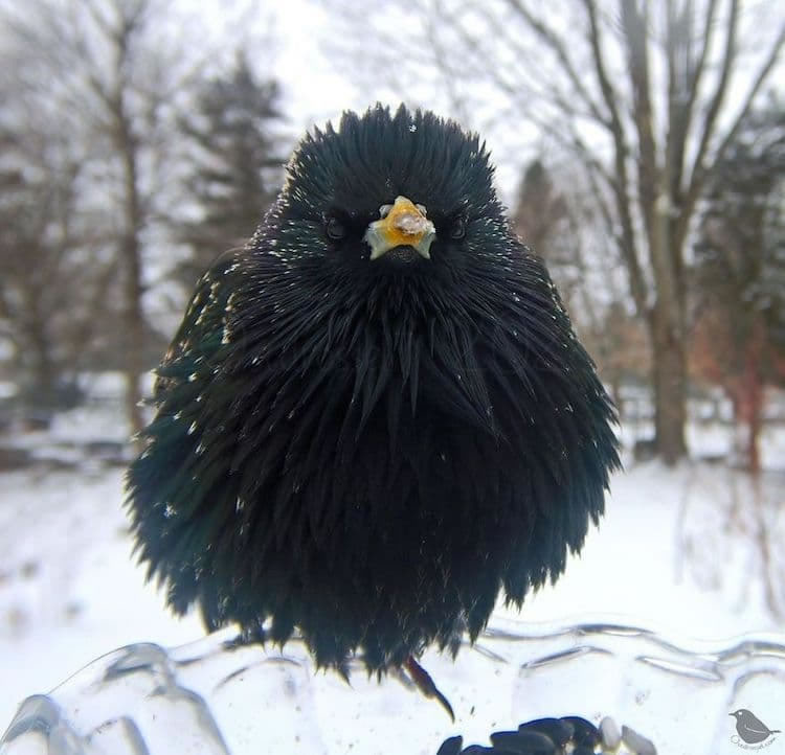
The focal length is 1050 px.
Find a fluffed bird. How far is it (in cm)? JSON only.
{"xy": [371, 407], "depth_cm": 21.8}
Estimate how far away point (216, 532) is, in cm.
22.9
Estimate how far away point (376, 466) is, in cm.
21.9
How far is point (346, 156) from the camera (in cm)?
22.4
